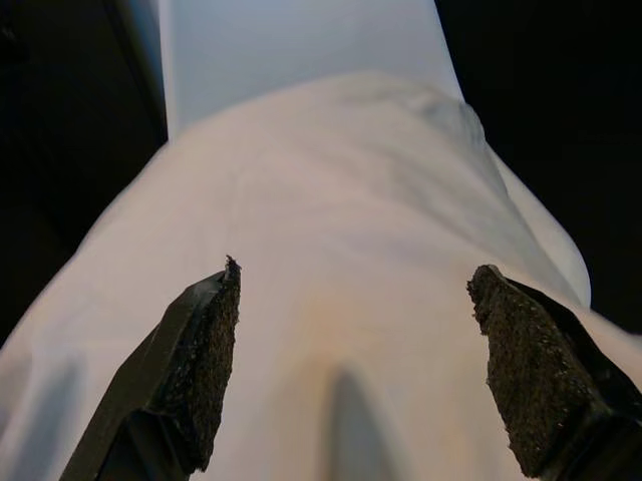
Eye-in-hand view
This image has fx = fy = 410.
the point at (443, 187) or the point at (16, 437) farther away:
point at (443, 187)
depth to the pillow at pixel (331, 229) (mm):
205
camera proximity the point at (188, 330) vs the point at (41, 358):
point at (188, 330)
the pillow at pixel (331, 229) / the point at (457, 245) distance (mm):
61
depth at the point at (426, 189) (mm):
224
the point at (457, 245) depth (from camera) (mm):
189
